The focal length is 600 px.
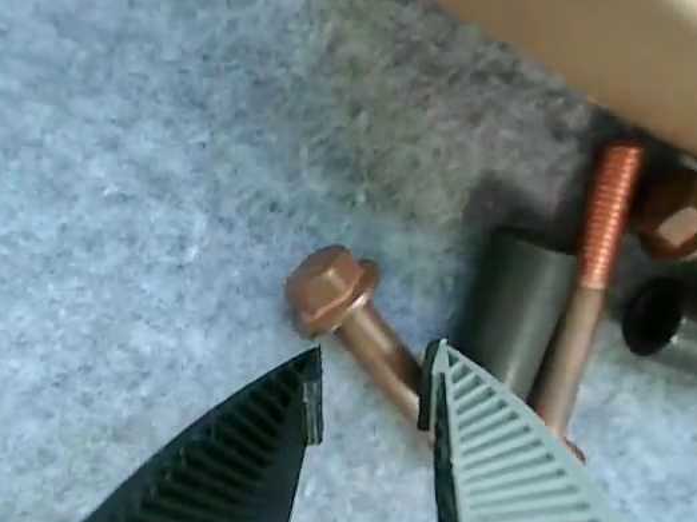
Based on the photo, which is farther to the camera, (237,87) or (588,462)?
(588,462)

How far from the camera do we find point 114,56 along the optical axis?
10.9 centimetres

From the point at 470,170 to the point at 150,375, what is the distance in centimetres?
7.8

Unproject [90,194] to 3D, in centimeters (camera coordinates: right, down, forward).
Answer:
(-4.9, -1.3, 11.5)

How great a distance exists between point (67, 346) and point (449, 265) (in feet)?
0.26

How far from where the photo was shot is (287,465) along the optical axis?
104mm

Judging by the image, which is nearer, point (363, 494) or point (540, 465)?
point (540, 465)

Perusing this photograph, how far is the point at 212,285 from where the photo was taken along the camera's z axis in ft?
0.40

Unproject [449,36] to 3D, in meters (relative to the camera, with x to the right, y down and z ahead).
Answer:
(0.019, -0.042, 0.113)

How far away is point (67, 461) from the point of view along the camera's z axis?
0.424ft

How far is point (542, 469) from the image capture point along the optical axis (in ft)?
0.29

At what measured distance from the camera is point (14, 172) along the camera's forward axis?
11.3 centimetres

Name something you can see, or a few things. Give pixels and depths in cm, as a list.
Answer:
- long bolt (600, 236): 11.8 cm
- copper bolt (329, 291): 11.3 cm
- hex-head bolt (680, 211): 11.1 cm

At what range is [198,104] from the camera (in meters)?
0.11

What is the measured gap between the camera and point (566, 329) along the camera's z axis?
121 mm

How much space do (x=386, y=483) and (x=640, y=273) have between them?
7.3cm

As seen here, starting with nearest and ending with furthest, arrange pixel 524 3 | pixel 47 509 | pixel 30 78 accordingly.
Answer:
pixel 524 3
pixel 30 78
pixel 47 509

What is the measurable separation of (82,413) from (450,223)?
0.283 ft
